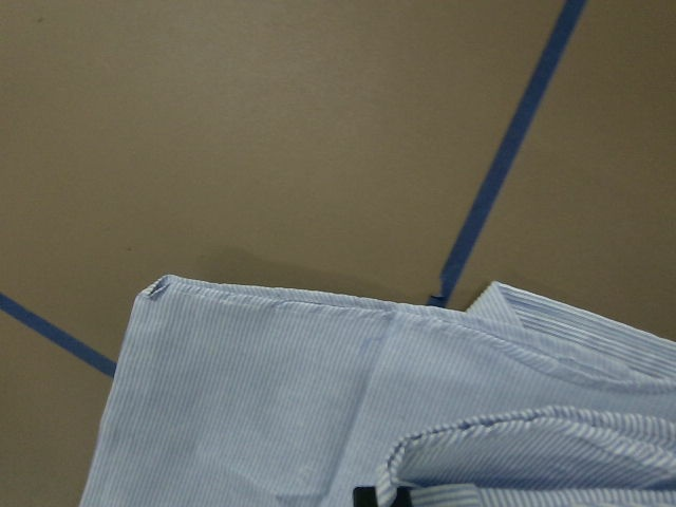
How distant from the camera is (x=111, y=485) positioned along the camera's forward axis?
302 mm

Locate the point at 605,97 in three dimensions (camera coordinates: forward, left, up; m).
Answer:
(0.250, -0.137, 0.079)

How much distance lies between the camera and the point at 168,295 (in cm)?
29.5

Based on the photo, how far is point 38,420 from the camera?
32.0cm

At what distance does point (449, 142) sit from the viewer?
10.54 inches

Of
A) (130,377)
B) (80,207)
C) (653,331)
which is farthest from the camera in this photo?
(80,207)

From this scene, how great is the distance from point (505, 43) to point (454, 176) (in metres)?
0.08

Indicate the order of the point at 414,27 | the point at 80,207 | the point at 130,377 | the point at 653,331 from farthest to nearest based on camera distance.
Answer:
the point at 80,207 > the point at 130,377 > the point at 414,27 > the point at 653,331

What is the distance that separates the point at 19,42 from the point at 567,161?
369 millimetres

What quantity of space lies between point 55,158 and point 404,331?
259 millimetres

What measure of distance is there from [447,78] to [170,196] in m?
0.18

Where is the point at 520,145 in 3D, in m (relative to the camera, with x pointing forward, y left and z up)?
(0.259, -0.096, 0.057)

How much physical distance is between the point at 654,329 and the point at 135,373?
28.7 centimetres

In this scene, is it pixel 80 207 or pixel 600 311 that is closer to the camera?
pixel 600 311

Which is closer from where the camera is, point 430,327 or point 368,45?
point 430,327

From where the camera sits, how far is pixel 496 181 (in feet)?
0.85

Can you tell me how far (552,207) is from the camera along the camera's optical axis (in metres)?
0.25

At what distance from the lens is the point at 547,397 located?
0.801 feet

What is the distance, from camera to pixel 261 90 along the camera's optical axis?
0.972 feet

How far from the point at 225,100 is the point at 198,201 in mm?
64

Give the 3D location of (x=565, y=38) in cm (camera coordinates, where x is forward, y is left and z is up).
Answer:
(25.6, -11.9, 11.2)

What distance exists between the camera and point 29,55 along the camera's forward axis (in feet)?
1.11

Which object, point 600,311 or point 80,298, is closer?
point 600,311
